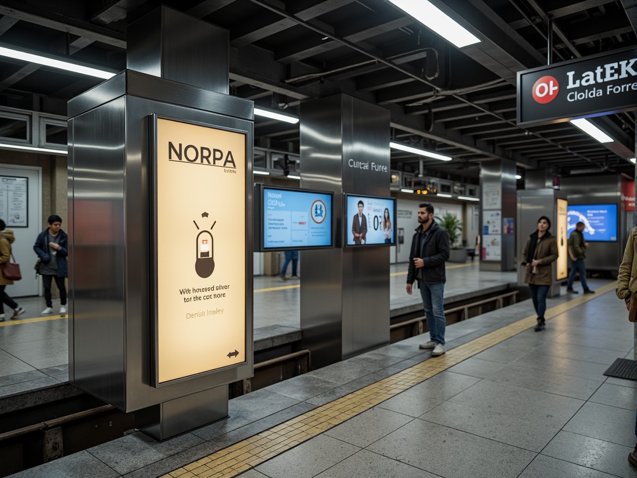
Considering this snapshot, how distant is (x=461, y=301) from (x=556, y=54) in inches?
215

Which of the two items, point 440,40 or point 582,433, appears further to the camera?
point 440,40

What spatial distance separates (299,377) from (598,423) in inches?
106

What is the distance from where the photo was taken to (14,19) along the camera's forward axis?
15.6 feet

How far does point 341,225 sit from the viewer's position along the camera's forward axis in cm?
582

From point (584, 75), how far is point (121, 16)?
4236 millimetres

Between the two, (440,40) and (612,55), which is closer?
(612,55)

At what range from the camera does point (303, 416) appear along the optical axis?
12.8ft

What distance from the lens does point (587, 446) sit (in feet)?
10.9

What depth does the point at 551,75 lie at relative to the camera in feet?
14.7

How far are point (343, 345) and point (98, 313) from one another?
10.6 feet

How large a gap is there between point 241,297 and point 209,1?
2.63 metres

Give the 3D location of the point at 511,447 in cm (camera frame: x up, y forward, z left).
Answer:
(-145, 332, -135)

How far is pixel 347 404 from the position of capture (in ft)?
13.7

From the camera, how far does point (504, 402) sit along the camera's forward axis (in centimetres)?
417

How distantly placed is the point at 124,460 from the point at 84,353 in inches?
34.3

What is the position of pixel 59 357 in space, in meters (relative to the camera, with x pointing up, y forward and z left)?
(-1.23, 4.91, 2.67)

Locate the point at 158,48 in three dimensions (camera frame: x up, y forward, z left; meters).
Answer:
(1.43, 3.56, 1.20)

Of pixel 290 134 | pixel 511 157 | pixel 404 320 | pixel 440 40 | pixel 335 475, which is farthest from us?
pixel 511 157

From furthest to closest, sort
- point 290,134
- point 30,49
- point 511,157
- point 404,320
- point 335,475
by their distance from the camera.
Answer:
point 511,157 > point 290,134 > point 404,320 > point 30,49 > point 335,475

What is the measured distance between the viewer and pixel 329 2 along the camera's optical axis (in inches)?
173

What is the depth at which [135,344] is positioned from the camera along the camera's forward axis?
3.23m

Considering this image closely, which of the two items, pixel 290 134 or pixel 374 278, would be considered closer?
pixel 374 278
